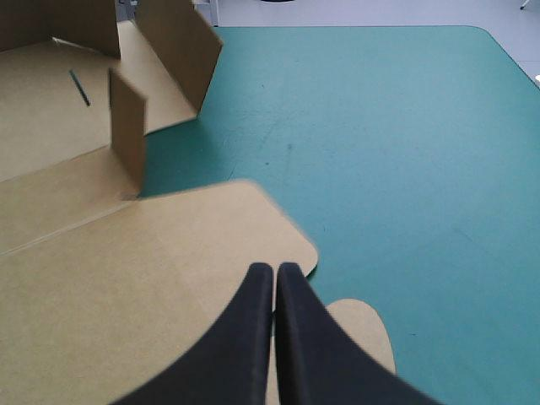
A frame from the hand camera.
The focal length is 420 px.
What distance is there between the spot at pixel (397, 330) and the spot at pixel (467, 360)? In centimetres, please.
4.5 cm
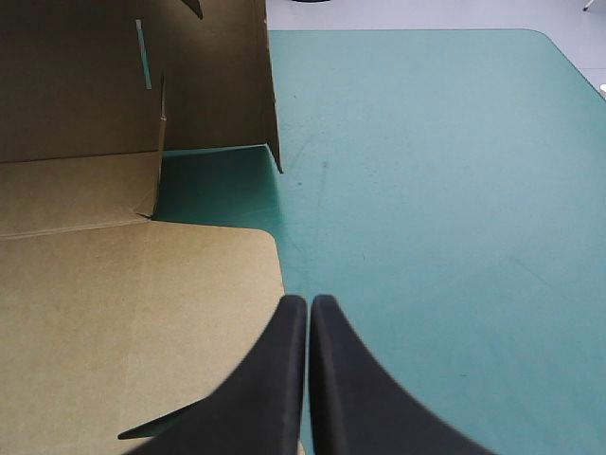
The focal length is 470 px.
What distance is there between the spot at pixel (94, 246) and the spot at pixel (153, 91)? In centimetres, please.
14.0 cm
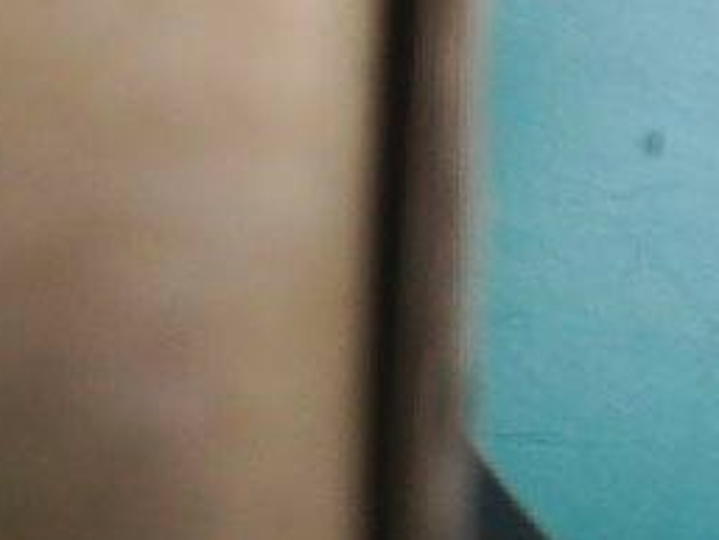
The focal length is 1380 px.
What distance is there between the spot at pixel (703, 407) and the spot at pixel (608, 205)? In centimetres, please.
3.8 cm
